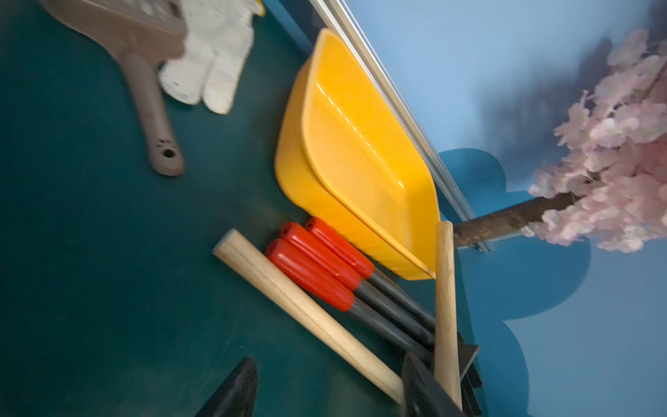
(1) Which one is deeper in the image, pixel (432,236) or pixel (160,223)?
Solution: Pixel (432,236)
(2) Based on this photo, what's the distance between pixel (457,218) and pixel (337,240)?
Solution: Around 53.6 cm
(3) Pixel (286,286) is less than 9 cm from camera, true? (yes/no)
Solution: No
